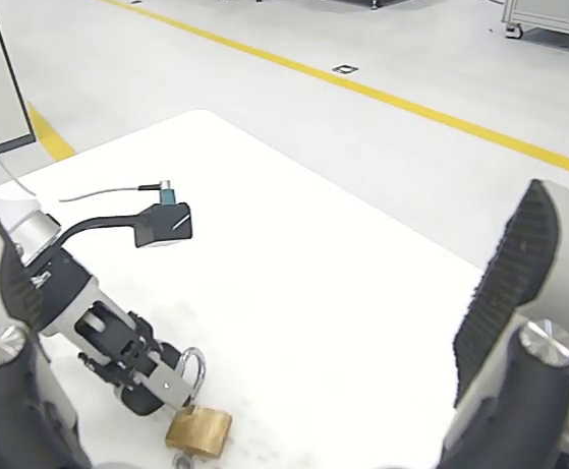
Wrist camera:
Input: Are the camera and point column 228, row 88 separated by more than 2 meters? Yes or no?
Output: Yes
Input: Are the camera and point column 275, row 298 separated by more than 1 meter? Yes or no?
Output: No
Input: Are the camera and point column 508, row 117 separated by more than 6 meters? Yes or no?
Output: No
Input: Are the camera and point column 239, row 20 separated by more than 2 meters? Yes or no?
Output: Yes
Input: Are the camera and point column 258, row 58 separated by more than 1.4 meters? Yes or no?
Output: Yes
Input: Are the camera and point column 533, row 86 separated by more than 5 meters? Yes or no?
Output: No
